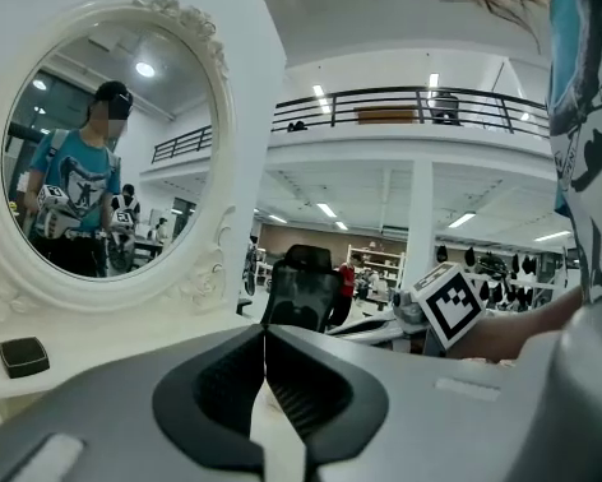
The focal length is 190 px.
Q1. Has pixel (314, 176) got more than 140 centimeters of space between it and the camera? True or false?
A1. true

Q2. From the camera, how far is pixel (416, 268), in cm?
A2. roughly 202.4 centimeters

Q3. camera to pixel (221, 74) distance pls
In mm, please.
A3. roughly 370 millimeters

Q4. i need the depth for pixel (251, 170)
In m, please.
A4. roughly 0.613 meters

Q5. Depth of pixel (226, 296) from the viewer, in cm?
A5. roughly 54.7 centimeters

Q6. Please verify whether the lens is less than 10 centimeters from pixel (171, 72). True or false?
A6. false

